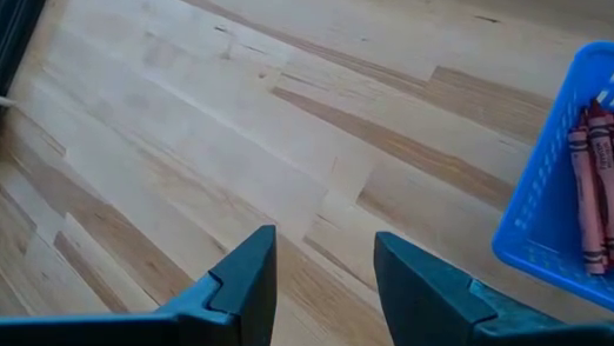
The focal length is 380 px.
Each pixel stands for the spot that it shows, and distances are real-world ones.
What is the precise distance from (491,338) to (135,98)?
0.42m

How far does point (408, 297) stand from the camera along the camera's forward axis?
8.3 centimetres

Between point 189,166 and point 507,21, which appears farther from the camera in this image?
point 189,166

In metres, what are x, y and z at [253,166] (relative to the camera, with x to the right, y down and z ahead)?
(-0.046, -0.006, 0.327)

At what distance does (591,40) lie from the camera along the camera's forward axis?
233 millimetres

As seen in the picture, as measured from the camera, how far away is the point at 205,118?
357 millimetres

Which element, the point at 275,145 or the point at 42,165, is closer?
the point at 275,145

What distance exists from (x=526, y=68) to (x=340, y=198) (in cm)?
14.9

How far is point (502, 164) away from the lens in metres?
0.24

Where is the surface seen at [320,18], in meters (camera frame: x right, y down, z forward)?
(0.011, -0.128, 0.317)

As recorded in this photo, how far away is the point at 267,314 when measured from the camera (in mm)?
86

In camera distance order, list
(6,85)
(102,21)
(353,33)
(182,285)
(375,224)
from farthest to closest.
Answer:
1. (6,85)
2. (102,21)
3. (182,285)
4. (353,33)
5. (375,224)

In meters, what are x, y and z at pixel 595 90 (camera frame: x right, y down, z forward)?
(0.155, -0.044, 0.207)

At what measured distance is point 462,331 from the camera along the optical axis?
0.06m

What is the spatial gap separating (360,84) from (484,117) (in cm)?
9.1

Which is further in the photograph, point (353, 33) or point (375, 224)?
point (353, 33)

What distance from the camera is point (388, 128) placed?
0.28 metres

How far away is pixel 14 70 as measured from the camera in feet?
1.70

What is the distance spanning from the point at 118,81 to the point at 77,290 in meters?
0.23

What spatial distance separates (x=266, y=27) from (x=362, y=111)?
0.12 metres

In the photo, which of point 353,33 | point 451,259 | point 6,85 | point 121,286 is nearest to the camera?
point 451,259

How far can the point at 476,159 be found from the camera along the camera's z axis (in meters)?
0.25

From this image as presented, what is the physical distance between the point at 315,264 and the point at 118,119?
0.28 m
